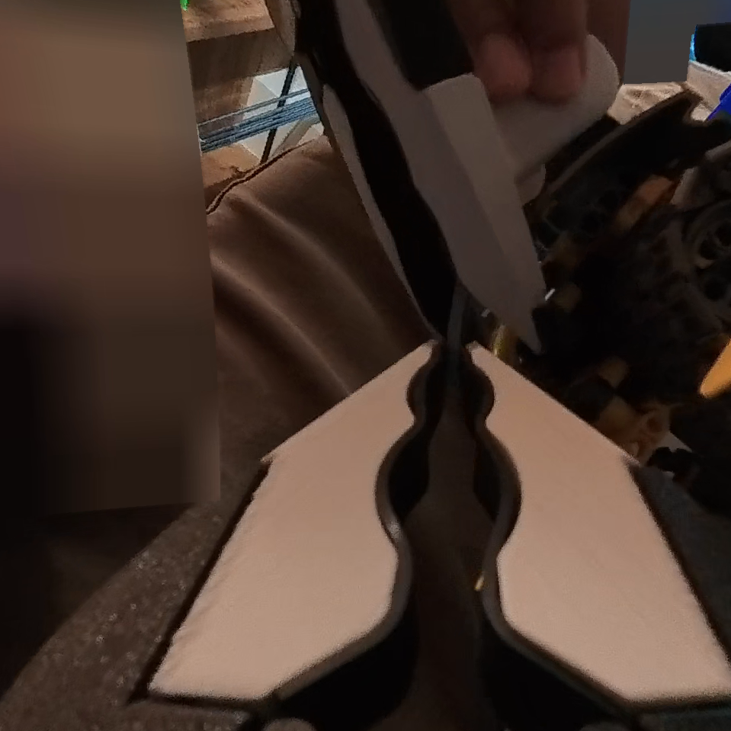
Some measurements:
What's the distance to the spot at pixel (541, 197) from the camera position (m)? Looks like 0.141 m.
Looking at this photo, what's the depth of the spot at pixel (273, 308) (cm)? It's roughly 35.0 cm from the lens.
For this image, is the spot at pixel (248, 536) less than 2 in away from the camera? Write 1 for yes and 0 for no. 0
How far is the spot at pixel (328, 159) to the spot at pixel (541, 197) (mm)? Roughly 277 mm.
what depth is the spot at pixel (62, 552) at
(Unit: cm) Its depth is about 28.3 cm.
